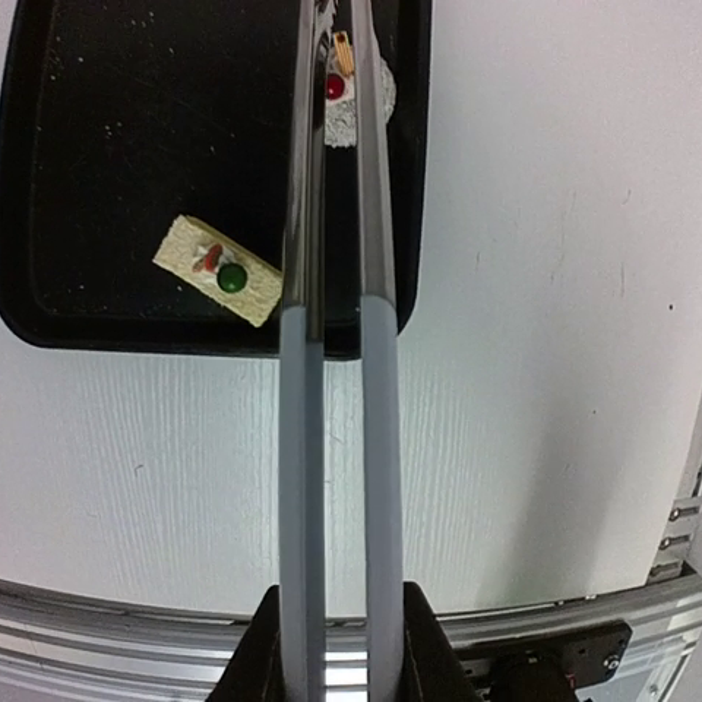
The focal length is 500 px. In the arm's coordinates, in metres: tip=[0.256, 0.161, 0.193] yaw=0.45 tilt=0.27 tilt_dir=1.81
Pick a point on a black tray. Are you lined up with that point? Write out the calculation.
Black tray: at (145, 108)
Where the gripper would land: (324, 376)
Offset right in the image ≈ -0.098 m
Offset up in the image ≈ 0.158 m
Image right, in the arm's axes = (cos(yaw), sin(yaw)) = (cos(0.45), sin(0.45)) = (0.900, 0.435)
Image up, in the arm's axes = (-sin(yaw), cos(yaw)) = (-0.435, 0.900)
Move = offset right · image right + offset up · image up = -0.098 · (0.900, 0.435) + 0.158 · (-0.435, 0.900) = (-0.157, 0.100) m
New position = tip + move = (0.256, 0.161) + (-0.157, 0.100) = (0.099, 0.261) m
Length of the move = √((-0.157)² + 0.100²) = 0.186 m
Lined up (within 0.02 m)? 0.186 ≥ 0.02, so no
